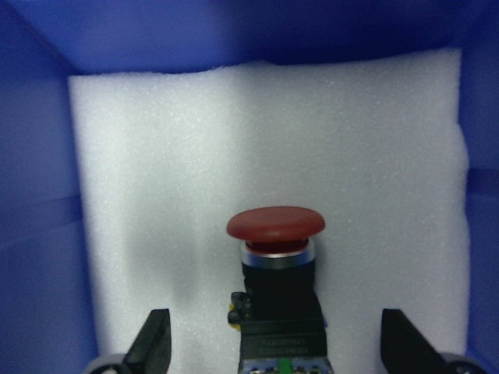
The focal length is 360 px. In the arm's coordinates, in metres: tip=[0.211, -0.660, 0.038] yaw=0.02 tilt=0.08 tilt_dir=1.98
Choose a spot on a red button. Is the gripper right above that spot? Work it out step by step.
Red button: pixel (274, 224)
Going straight down, the gripper lands at: (279, 318)
Gap right in the picture ~ -0.002 m
Gap up in the picture ~ 0.046 m
Picture right, in the arm's axes = (cos(yaw), sin(yaw)) = (cos(0.02), sin(0.02)) = (1.000, 0.020)
Picture up, in the arm's axes = (-sin(yaw), cos(yaw)) = (-0.020, 1.000)
Move = gap right * picture right + gap up * picture up = -0.002 * (1.000, 0.020) + 0.046 * (-0.020, 1.000) = (-0.003, 0.046) m
New position = tip + move = (0.211, -0.660) + (-0.003, 0.046) = (0.208, -0.614) m
Distance to move = sqrt((-0.003)**2 + 0.046**2) = 0.046 m
Lined up (within 0.02 m)? 0.046 >= 0.02, so no
